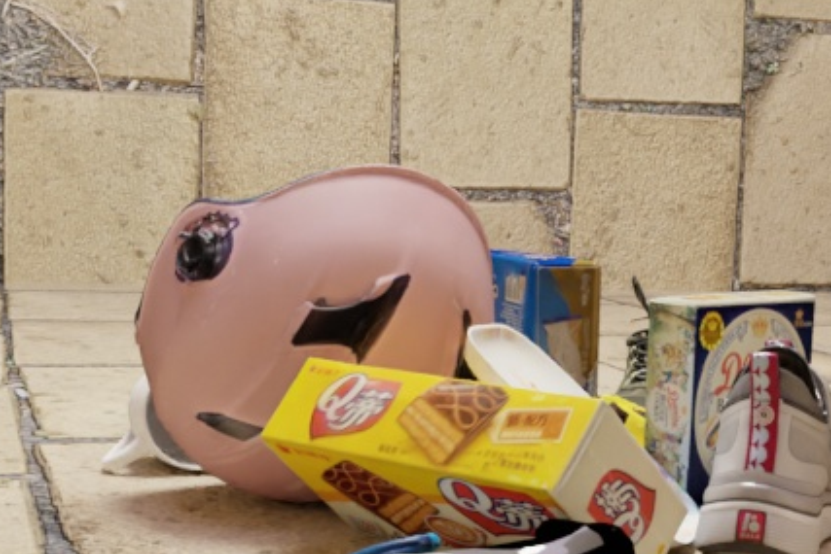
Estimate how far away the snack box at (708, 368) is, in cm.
125.7
